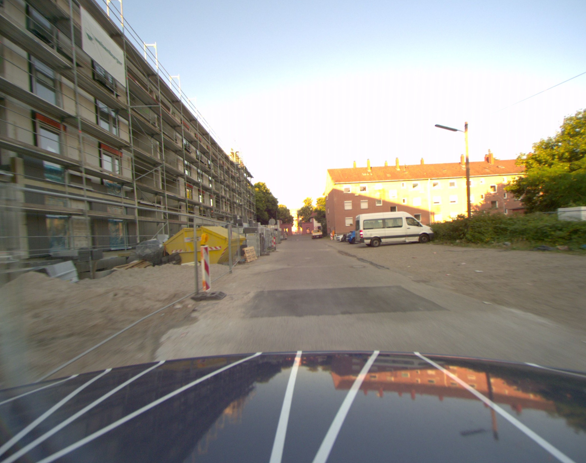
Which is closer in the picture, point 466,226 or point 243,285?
point 243,285

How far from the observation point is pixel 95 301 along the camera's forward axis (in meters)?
4.62

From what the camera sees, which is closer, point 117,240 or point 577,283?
point 577,283

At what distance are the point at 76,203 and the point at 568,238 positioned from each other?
866 inches

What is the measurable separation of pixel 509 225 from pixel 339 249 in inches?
408

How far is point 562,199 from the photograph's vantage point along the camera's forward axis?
616 inches

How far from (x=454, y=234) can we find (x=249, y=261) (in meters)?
13.6

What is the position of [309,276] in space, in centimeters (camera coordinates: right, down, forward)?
(61, 166, 831)

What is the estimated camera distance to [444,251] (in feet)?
39.1

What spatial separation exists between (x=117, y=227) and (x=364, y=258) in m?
13.7

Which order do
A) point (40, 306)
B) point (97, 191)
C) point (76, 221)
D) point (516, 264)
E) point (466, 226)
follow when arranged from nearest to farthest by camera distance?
point (40, 306)
point (516, 264)
point (76, 221)
point (97, 191)
point (466, 226)

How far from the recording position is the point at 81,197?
1079cm

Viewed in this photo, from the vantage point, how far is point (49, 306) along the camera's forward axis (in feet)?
15.0

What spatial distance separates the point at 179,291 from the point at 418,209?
41.2 metres

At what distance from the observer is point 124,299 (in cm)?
478

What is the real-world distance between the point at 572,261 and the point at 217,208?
87.1 ft

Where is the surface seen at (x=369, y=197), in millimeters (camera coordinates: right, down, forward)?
(13236, -5756, 39089)

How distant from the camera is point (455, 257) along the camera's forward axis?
9851 millimetres

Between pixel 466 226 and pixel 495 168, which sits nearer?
pixel 466 226

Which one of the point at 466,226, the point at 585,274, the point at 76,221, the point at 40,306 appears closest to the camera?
the point at 40,306

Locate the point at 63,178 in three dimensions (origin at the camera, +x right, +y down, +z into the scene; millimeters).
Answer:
(-9928, -2289, 10290)

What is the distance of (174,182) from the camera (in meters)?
20.4

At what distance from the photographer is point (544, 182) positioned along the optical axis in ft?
52.7
